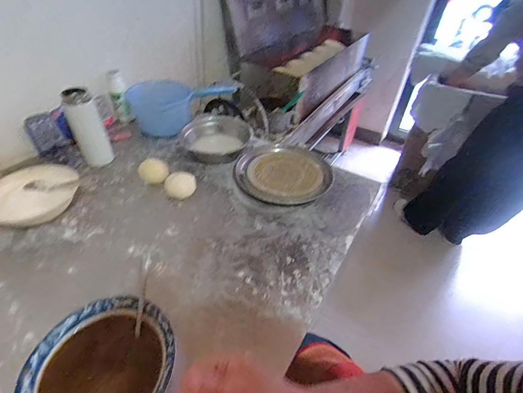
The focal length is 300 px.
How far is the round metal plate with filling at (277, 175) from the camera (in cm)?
73.4
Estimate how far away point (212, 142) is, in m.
0.737
